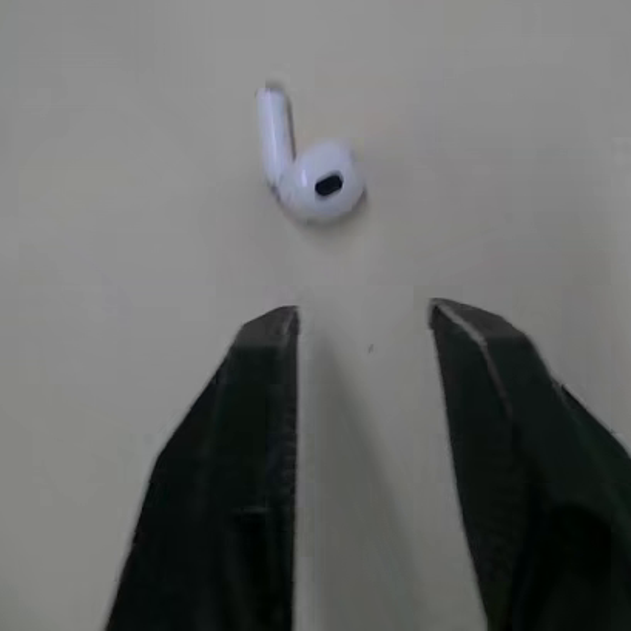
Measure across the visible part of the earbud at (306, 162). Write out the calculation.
Real size: about 3.3 cm
Edges: (262, 89), (340, 218)
Size in the image = sqrt((340 - 262)^2 + (218 - 89)^2) = 151 px
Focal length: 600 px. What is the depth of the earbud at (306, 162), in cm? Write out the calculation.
Distance from the camera = focal length * real size / size in the image = 600 * 3.3 / 151 = 13.1 cm
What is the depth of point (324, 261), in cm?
12.7
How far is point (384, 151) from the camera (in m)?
0.128
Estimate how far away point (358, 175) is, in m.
0.125
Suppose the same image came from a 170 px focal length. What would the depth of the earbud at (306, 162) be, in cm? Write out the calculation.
Distance from the camera = focal length * real size / size in the image = 170 * 3.3 / 151 = 3.7 cm
